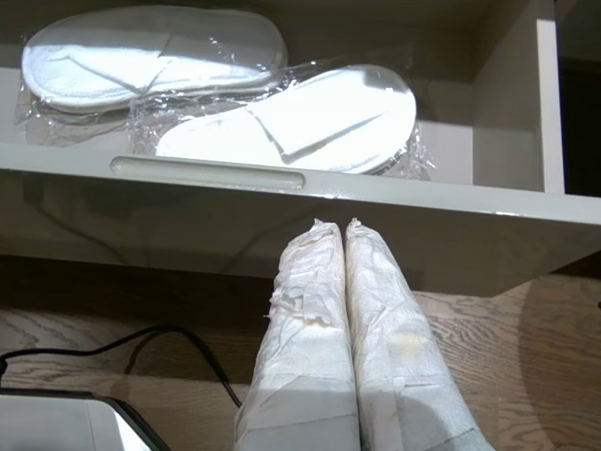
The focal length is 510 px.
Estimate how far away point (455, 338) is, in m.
0.898
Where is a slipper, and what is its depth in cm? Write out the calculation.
Position in the image: (113, 55)
Endpoints: (21, 70), (281, 38)
Apparent span = sqrt((281 - 21)**2 + (70 - 38)**2) = 262 px
Real span ~ 27.1 cm
Depth = focal length * real span / apparent span = 510 * 27.1 / 262 = 52.8 cm
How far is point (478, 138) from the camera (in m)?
0.528
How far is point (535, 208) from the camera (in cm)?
31.1
